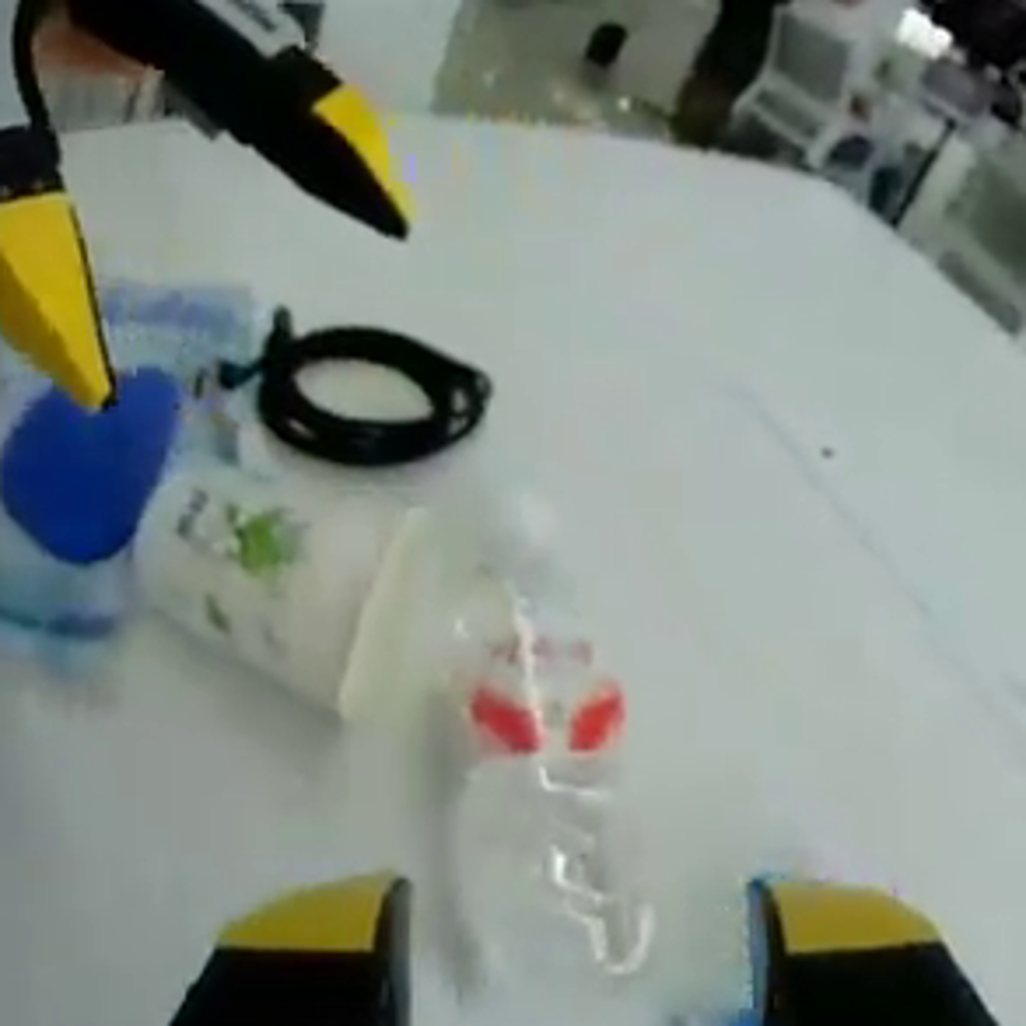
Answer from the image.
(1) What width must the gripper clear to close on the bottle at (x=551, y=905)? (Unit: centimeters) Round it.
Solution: 5 centimeters.
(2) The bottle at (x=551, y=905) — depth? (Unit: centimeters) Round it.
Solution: 22 centimeters.
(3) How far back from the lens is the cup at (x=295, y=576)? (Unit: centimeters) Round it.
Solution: 20 centimeters.
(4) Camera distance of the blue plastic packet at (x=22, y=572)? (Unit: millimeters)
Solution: 222 millimeters.
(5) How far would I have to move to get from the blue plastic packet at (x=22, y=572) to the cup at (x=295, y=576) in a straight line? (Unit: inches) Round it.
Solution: 5 inches.
